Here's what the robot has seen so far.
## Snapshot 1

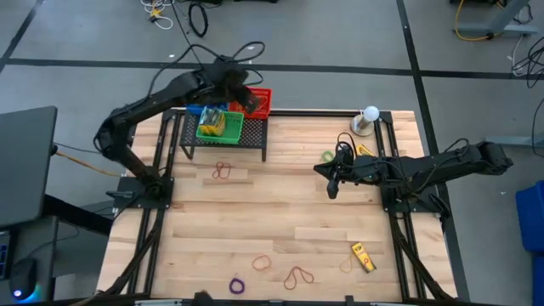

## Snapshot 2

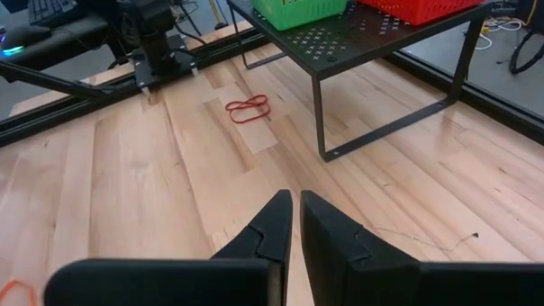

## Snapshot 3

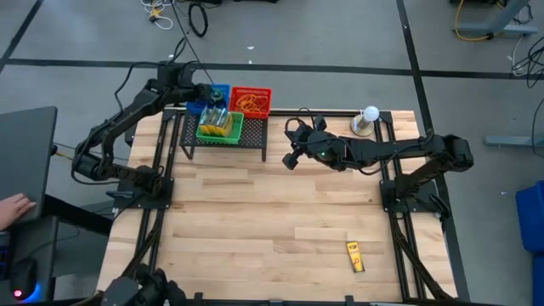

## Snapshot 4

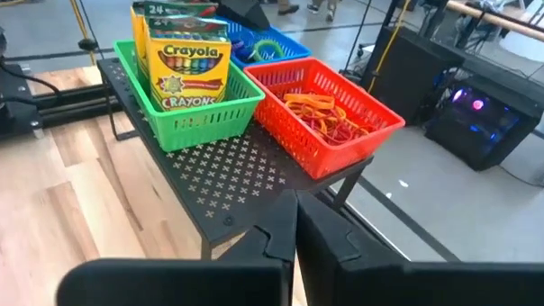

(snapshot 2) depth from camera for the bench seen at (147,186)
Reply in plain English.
It's roughly 40.4 cm from the lens.
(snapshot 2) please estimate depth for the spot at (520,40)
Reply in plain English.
190.7 cm or so.
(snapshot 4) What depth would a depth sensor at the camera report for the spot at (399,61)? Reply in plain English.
Maybe 213.8 cm.
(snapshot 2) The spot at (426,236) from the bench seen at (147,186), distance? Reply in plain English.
Approximately 34.7 cm.
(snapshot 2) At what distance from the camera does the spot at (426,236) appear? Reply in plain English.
Roughly 28.4 cm.
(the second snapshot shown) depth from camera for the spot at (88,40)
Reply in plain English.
It's roughly 80.0 cm from the lens.
